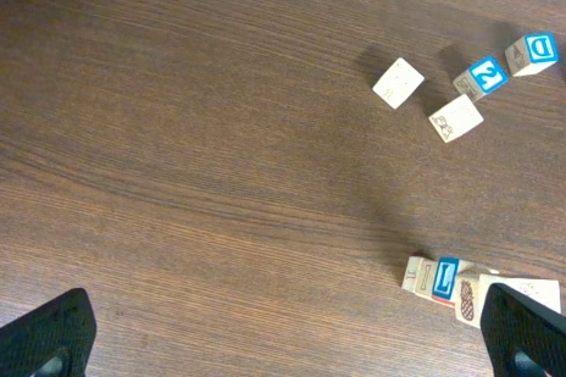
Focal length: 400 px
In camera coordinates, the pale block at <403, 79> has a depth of 0.365 m.
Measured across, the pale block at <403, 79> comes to 0.040 m.
